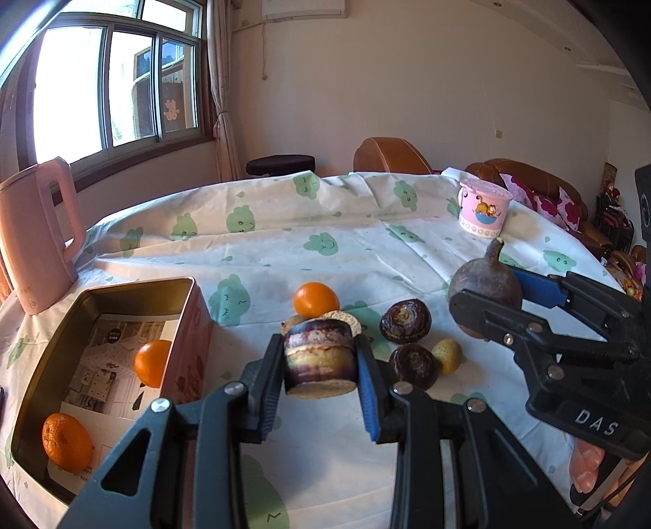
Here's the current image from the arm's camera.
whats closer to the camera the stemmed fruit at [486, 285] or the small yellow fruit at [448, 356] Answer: The stemmed fruit is closer.
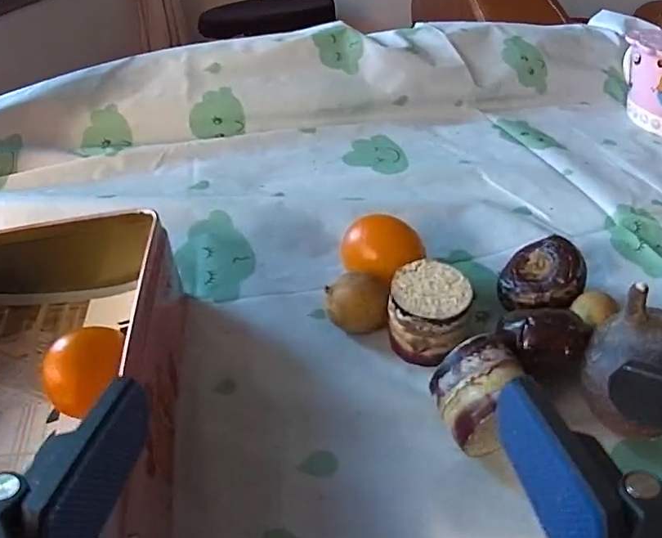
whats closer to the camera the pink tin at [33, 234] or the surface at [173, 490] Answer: The surface at [173, 490] is closer.
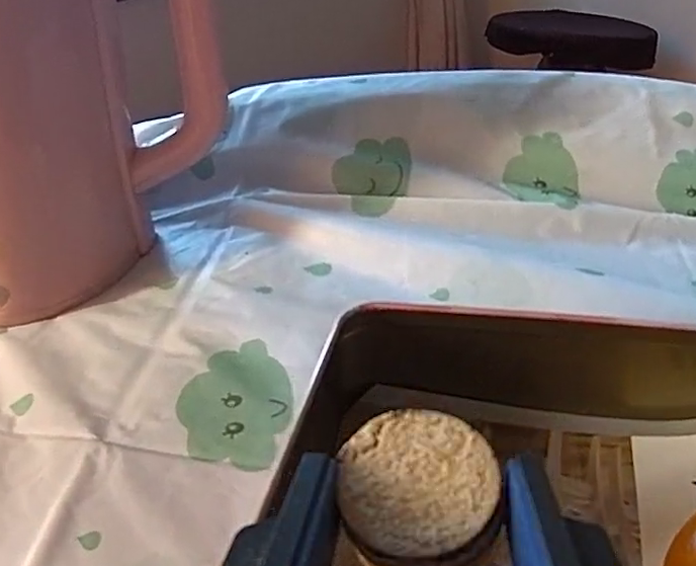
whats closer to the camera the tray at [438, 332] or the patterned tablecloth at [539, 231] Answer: The tray is closer.
